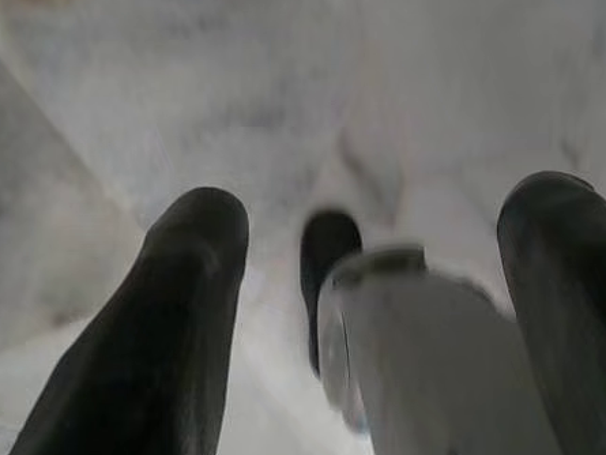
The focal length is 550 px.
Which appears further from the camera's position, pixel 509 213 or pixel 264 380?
pixel 264 380

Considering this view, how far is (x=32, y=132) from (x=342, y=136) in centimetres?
32.5

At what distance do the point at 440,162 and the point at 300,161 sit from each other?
0.15 metres

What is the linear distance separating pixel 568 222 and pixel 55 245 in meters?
0.59

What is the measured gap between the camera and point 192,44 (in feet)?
1.86

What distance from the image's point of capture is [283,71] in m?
0.57

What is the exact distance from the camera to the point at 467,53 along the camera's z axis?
577 mm

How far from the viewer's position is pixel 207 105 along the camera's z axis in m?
0.58

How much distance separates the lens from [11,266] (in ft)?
1.94

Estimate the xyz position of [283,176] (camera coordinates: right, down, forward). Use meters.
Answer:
(-0.020, -0.056, 0.590)

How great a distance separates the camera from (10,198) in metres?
0.58

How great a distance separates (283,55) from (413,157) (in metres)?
0.18

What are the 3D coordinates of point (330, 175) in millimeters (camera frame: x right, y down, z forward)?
(30, -58, 591)

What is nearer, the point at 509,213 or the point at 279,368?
the point at 509,213

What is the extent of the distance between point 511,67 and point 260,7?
28.1cm

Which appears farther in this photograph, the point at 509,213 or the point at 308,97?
the point at 308,97

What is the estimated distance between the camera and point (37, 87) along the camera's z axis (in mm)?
567

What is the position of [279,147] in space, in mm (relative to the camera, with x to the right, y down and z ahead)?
(-24, -86, 585)

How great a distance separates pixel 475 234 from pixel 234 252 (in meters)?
0.55

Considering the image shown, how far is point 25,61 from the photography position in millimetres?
563

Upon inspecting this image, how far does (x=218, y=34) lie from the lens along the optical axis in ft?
1.86
